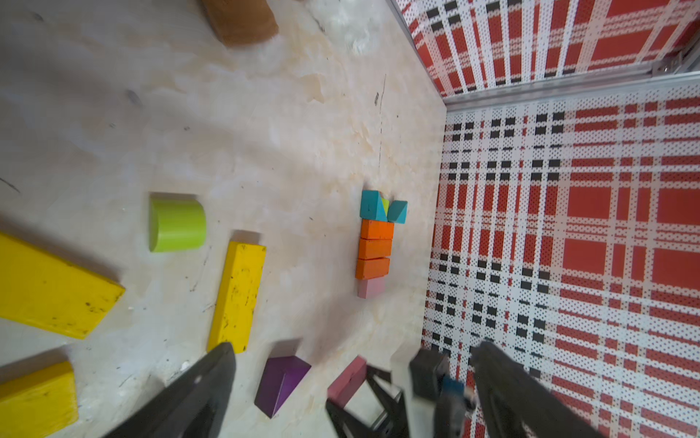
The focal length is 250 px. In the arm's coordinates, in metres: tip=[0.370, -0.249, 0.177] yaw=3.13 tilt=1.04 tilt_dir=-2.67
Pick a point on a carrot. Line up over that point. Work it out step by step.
Carrot: at (374, 243)
Going straight down, the gripper lands at: (177, 282)
Gap right in the picture ≈ 0.269 m
Gap up in the picture ≈ -0.007 m (as if seen from straight overhead; perspective puts the point's pixel above the landing spot)
Picture right, in the arm's axes = (cos(yaw), sin(yaw)) = (cos(3.13), sin(3.13)) = (-1.000, 0.012)
Picture up, in the arm's axes = (-sin(yaw), cos(yaw)) = (-0.012, -1.000)
Move = gap right × picture right + gap up × picture up = 0.269 × (-1.000, 0.012) + (-0.007) × (-0.012, -1.000) = (-0.269, 0.010) m
Target = tip + move = (0.370, -0.249) + (-0.269, 0.010) = (0.101, -0.239) m
Distance to move = √((-0.269)² + 0.010²) = 0.269 m
Already lined up (within 0.02 m)? 0.269 ≥ 0.02, so no
